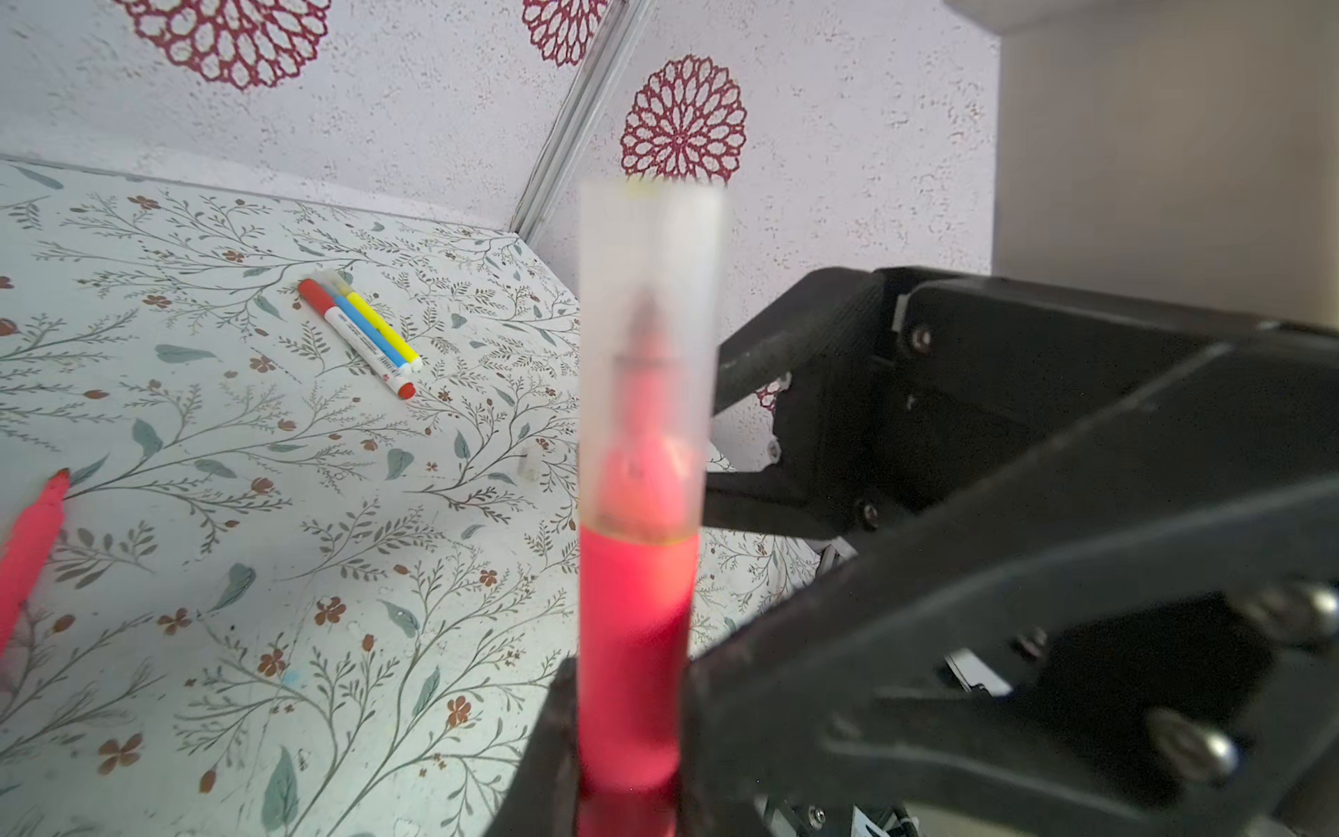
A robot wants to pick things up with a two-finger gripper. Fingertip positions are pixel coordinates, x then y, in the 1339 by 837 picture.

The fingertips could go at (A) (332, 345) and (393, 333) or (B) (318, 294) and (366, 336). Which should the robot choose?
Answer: A

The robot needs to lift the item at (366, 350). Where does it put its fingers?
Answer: [[333, 361], [414, 342]]

